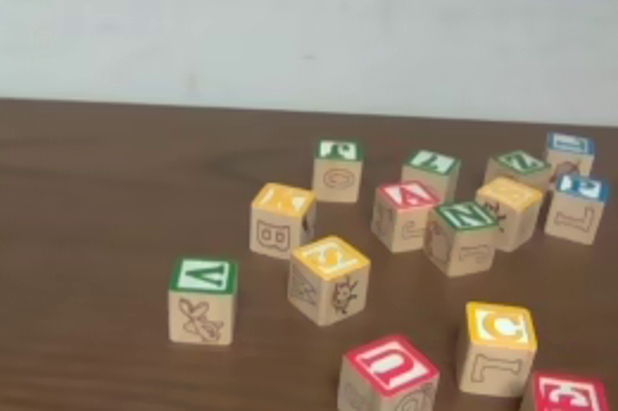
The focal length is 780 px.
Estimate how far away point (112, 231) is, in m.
0.458
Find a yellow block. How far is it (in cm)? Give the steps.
Position in the image: (500, 326)
Endpoints: (467, 321), (533, 329)
Size in the image = sqrt((533 - 467)^2 + (329 - 321)^2) = 66 px
Physical size: about 3.0 cm
Depth = focal length * physical size / size in the image = 780 * 3.0 / 66 = 35.5 cm
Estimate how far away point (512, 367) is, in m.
0.344
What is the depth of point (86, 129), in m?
0.577
